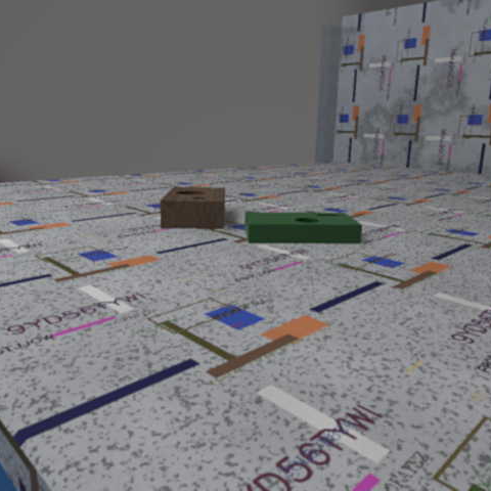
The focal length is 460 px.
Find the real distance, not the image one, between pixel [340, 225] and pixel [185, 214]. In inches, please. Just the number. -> 6.6
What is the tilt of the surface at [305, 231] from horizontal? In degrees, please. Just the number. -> 90
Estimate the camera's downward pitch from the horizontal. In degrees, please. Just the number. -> 15
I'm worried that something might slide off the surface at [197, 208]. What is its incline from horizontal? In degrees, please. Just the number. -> 90
